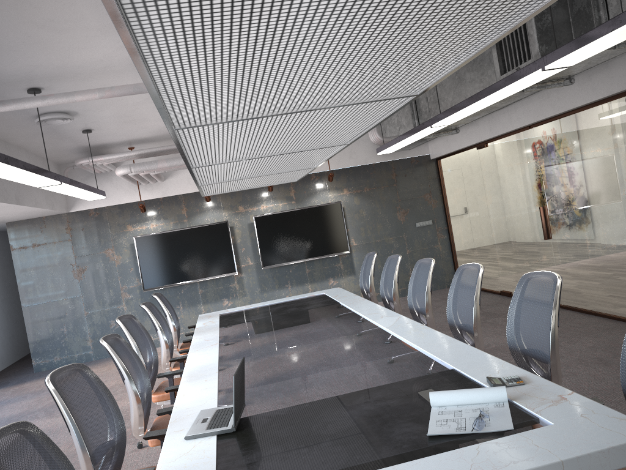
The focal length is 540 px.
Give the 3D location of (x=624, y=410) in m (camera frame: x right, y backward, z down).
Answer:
(2.22, -3.87, 1.25)

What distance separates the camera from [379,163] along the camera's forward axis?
10028mm

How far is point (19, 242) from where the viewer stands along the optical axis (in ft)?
29.5

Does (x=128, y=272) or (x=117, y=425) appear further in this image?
(x=128, y=272)

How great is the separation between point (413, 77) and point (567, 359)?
12.2ft

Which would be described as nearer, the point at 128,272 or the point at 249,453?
the point at 249,453

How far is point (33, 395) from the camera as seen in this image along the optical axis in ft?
24.5

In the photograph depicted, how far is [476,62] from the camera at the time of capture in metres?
6.10

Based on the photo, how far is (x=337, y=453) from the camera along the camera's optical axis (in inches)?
89.3

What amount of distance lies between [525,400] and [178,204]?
308 inches

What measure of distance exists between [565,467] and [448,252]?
28.0ft

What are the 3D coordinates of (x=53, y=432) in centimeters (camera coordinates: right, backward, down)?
(-270, -565, 206)

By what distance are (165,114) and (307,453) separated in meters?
1.59

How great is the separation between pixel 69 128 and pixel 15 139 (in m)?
0.72

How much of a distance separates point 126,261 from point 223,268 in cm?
164

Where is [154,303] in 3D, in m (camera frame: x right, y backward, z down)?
(-2.73, -9.36, 1.18)

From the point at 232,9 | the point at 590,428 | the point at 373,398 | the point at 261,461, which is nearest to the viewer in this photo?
the point at 232,9

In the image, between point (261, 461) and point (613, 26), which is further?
point (613, 26)

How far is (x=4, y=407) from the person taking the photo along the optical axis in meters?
7.05

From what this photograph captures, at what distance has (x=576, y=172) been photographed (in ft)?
21.0

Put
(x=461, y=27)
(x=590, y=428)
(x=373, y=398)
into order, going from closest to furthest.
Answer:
(x=461, y=27) < (x=590, y=428) < (x=373, y=398)

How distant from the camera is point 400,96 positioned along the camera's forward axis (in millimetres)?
2927

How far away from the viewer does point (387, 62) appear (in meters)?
2.24
